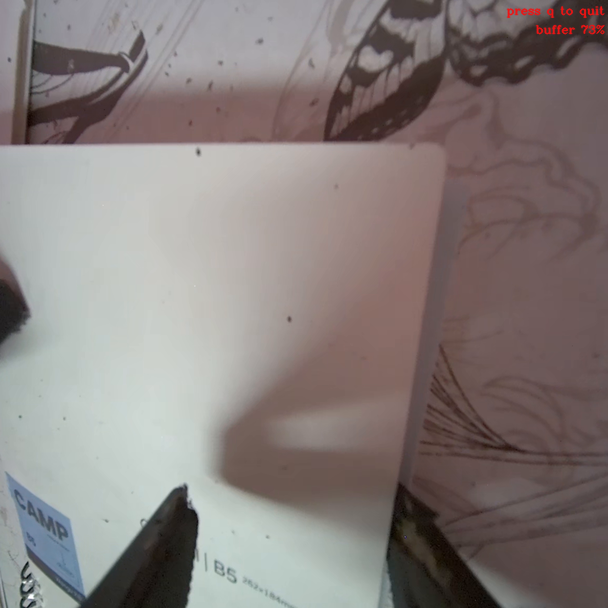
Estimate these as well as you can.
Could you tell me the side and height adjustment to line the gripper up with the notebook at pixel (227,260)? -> 0.016 m left, 0.058 m up
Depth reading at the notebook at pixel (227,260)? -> roughly 0.089 m
